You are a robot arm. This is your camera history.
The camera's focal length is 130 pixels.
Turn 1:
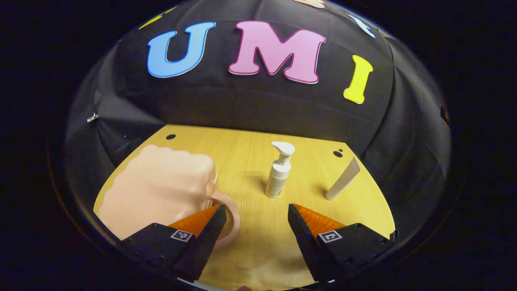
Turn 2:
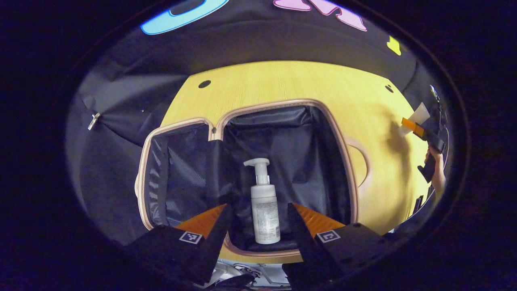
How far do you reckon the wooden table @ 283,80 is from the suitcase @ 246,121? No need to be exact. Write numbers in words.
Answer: twenty-five centimetres
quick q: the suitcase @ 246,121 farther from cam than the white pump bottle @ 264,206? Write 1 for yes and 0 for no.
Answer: 1
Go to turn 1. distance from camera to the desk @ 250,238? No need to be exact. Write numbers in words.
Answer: twenty-three centimetres
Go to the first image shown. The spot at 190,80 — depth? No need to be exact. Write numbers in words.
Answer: forty-three centimetres
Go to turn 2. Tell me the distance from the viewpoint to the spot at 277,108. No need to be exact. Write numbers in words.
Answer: twenty-six centimetres
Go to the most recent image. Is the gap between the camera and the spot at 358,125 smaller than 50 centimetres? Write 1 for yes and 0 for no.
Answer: 1
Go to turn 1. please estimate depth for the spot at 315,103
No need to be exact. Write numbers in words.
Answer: fifty-two centimetres
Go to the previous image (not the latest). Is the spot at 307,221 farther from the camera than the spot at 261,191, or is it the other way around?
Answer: the spot at 261,191
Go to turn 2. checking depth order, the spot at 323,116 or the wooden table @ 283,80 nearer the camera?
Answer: the spot at 323,116
